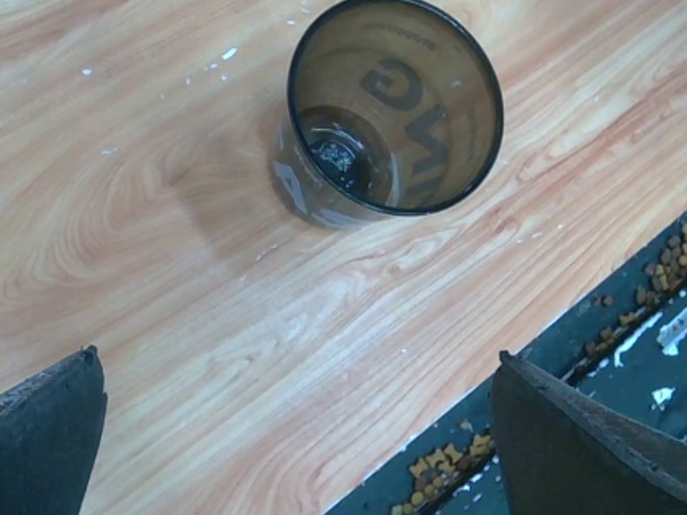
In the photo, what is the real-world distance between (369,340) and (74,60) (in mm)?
196

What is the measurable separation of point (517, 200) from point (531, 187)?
0.013 m

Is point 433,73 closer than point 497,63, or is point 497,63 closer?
point 433,73

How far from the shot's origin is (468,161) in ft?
0.958

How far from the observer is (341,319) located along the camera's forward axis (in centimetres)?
34.6

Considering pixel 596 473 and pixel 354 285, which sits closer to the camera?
pixel 596 473

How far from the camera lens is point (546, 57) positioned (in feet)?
1.359

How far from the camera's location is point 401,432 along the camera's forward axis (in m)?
0.345

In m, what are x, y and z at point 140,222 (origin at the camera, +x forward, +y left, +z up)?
(0.322, 0.095, 0.016)

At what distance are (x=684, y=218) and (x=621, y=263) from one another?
0.249ft

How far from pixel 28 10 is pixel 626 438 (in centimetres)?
32.5

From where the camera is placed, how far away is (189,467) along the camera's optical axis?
0.309m

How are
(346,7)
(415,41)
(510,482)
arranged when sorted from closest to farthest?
(510,482), (346,7), (415,41)

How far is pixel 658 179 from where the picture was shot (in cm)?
42.5

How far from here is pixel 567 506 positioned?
0.353 feet

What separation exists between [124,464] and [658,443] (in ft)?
0.837

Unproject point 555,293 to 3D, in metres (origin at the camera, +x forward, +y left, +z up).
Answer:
(0.388, -0.116, -0.020)

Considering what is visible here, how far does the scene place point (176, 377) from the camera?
1.033 feet

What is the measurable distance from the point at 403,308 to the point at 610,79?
197 mm

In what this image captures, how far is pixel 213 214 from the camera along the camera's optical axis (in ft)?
1.094

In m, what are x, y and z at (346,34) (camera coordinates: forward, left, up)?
(0.288, -0.001, 0.091)

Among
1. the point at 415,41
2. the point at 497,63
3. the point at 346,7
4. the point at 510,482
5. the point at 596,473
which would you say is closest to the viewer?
the point at 596,473

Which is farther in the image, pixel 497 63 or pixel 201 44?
pixel 497 63
